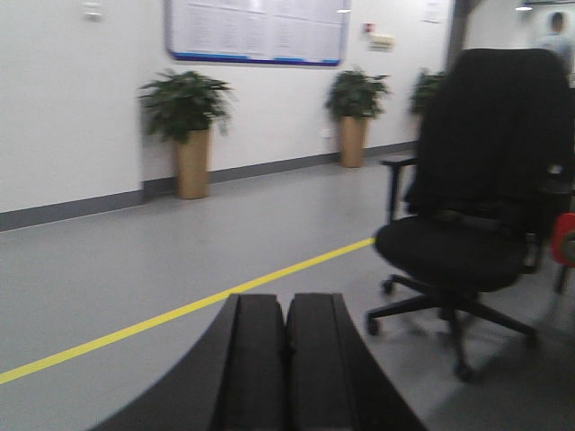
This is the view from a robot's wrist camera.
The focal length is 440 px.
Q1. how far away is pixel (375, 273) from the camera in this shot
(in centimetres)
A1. 228.2 cm

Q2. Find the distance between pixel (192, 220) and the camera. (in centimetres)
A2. 297.4 cm

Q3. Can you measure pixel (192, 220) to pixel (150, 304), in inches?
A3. 42.1 in

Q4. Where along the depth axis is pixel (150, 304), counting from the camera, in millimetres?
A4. 1953 mm

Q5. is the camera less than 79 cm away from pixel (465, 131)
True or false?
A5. false

